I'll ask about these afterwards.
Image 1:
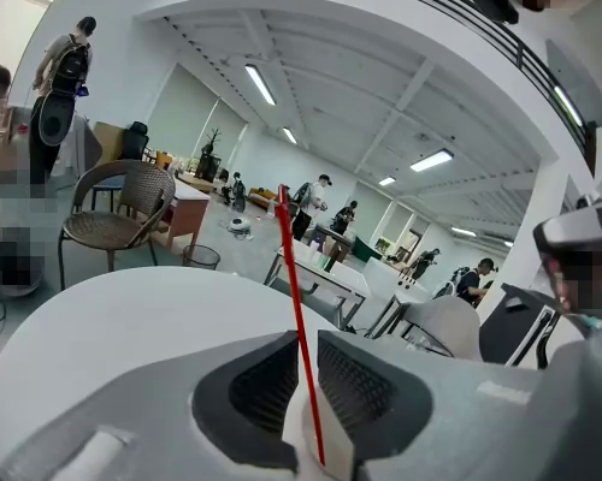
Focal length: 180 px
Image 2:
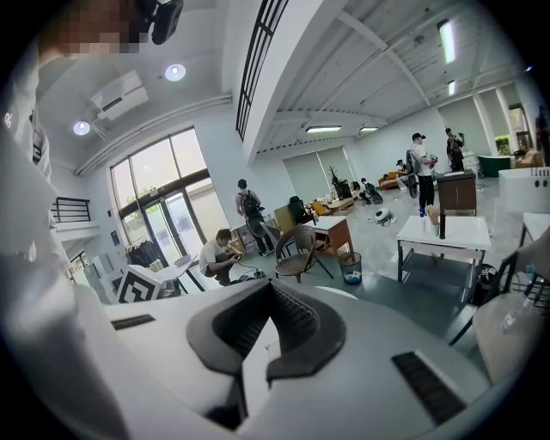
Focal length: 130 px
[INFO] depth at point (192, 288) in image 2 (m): 2.50
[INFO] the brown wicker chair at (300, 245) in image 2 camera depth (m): 1.44
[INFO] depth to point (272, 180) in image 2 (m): 4.24
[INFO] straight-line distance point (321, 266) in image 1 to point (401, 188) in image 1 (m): 4.22
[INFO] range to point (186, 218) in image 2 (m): 3.62
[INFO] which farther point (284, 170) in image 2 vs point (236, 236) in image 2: point (284, 170) in image 2
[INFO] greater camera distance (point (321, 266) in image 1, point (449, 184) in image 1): point (449, 184) in image 1
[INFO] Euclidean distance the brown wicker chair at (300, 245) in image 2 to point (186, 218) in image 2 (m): 3.76
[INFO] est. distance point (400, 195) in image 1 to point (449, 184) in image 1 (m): 1.34
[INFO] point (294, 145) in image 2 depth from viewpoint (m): 4.48
